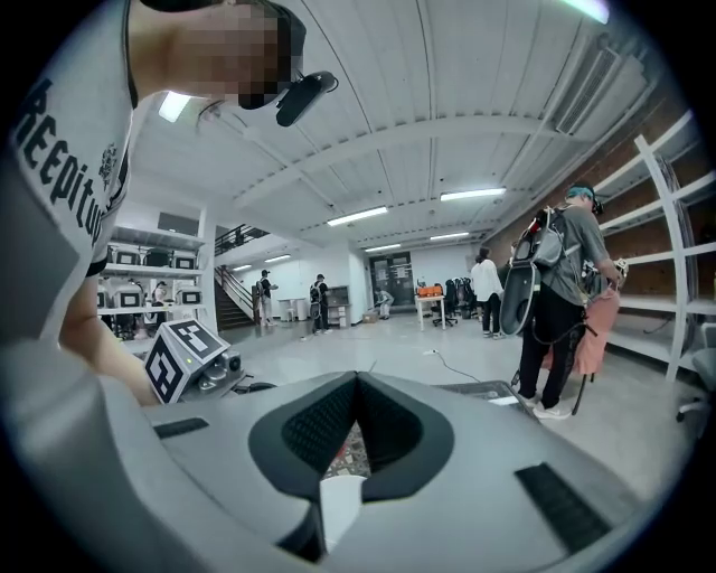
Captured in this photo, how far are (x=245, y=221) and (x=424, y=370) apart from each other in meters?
3.837

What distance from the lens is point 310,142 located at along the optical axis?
5.418 feet

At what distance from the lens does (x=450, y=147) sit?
1.760m

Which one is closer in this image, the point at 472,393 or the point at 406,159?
the point at 472,393

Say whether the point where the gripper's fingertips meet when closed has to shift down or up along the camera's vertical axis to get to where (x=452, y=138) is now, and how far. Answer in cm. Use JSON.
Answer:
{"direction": "up", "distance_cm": 194.6}

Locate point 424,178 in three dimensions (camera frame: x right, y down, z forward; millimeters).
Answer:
(1155, -1824, 2525)

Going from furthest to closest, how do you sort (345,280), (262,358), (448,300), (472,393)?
(345,280) → (448,300) → (262,358) → (472,393)

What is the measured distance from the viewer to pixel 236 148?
1.439 m

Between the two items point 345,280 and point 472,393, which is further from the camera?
point 345,280

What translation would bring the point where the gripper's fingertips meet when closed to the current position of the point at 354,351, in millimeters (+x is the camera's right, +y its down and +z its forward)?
(-59, 1101, 2600)

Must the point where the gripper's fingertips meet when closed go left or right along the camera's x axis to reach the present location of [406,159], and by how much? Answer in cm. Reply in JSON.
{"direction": "right", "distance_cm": 71.5}

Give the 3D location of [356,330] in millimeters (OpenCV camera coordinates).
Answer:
(-42, 1184, 4112)

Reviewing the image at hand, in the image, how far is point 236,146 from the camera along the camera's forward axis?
4.613ft

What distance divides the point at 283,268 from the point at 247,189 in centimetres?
296.7

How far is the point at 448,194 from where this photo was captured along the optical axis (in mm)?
2402

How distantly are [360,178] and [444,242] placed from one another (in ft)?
11.554

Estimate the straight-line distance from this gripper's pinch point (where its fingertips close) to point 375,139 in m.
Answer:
2.284

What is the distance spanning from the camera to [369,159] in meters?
2.055

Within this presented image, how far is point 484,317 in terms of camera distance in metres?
2.516

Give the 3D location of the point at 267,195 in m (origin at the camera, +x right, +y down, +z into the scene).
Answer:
(-1.562, -1.533, 2.515)

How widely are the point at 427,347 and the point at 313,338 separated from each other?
244.4 centimetres

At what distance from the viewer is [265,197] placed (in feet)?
8.432

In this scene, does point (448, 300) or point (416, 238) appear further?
point (416, 238)

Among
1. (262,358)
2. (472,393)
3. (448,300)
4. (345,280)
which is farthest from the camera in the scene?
(345,280)

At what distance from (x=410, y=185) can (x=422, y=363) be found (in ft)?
9.611

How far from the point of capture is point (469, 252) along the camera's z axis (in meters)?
4.640

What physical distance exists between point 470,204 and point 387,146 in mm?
2903
